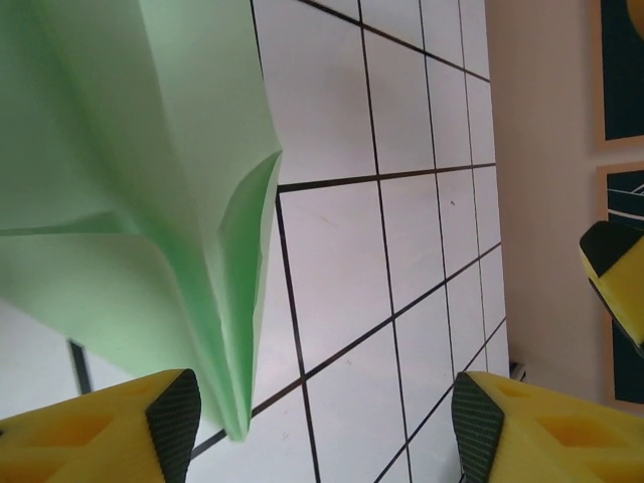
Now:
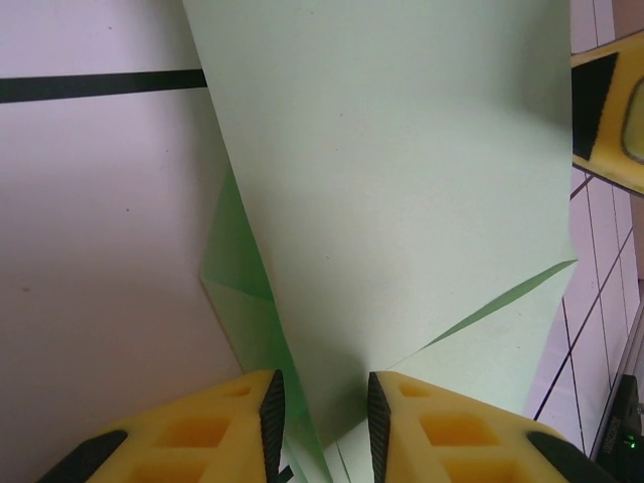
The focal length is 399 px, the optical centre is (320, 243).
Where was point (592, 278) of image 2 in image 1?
[445, 370]
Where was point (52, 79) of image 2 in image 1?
out of view
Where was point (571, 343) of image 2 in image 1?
[409, 435]
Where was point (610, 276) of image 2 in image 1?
[471, 365]
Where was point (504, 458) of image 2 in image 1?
on the gripper
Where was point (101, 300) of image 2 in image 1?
out of view
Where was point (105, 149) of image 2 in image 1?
out of view
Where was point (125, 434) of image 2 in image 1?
on the gripper
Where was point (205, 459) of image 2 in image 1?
on the gripper
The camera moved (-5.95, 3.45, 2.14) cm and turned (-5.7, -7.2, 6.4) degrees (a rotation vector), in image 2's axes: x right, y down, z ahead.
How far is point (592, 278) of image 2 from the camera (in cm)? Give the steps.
Match in image 1: (445, 370)
Lens distortion: small
With the camera's turn undone = (445, 370) rotated by (5.7, 7.2, -6.4) degrees = (510, 315)
Disparity in x = 510 − 592 = -82 px
Pixels from centre = 510 − 320 = 190 px
Depth = (focal length × move right − pixels from centre × move ahead) ÷ disparity = (399 × (-5.95) − 190 × 2.14) ÷ (-82) = (-2374.05 − 406.6) ÷ (-82) = -2780.65 ÷ (-82) = 33.9 cm
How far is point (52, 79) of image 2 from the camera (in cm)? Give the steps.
Match in image 1: out of view, so can't triangulate
Estimated depth ≈ 7.0 cm
